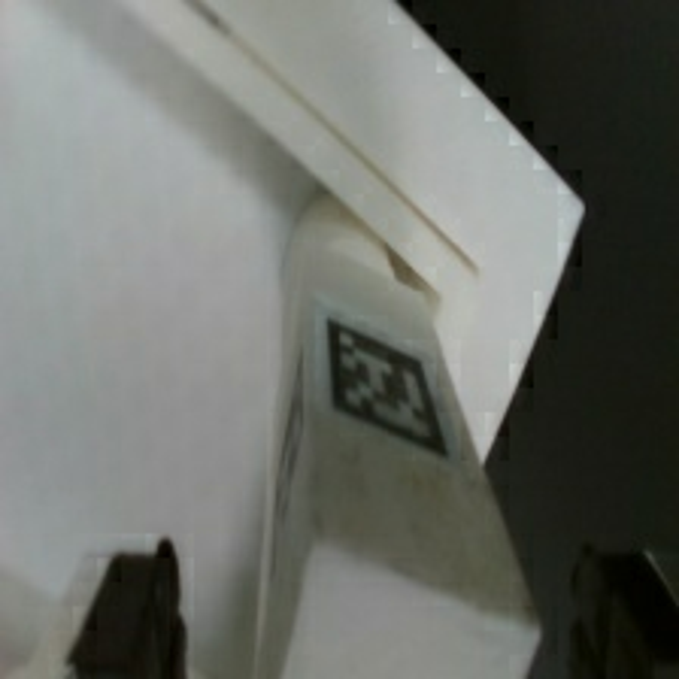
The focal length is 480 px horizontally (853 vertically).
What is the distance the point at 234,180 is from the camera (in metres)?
0.139

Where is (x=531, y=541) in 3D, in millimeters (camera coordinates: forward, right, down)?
(181, 71, 44)

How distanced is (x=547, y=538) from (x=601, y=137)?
84 mm

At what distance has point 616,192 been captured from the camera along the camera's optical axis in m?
0.153

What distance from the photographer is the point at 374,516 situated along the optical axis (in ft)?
0.209

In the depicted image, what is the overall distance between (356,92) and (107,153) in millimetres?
73

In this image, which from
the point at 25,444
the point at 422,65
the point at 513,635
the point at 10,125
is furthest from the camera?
the point at 25,444

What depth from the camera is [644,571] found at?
3.08 inches

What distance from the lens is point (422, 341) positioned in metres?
0.105

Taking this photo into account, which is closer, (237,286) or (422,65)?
(422,65)

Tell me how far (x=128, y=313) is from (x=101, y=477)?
1.36 inches

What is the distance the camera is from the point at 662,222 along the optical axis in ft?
0.515

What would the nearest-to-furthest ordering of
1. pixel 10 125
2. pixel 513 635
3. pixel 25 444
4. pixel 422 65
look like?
pixel 513 635 < pixel 422 65 < pixel 10 125 < pixel 25 444

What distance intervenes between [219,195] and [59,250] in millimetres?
47

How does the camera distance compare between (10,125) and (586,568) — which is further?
(10,125)

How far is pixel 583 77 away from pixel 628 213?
0.031 m

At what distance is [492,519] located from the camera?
0.239 ft

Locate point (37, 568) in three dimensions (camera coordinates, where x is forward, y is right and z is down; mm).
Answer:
(161, -103, 44)

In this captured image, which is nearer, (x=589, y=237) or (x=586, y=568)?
(x=586, y=568)

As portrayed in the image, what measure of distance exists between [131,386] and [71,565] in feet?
0.147

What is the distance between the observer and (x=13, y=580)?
0.529ft

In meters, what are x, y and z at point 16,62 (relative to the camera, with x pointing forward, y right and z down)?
(0.128, -0.088, -0.041)

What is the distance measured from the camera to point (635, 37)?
5.63 inches
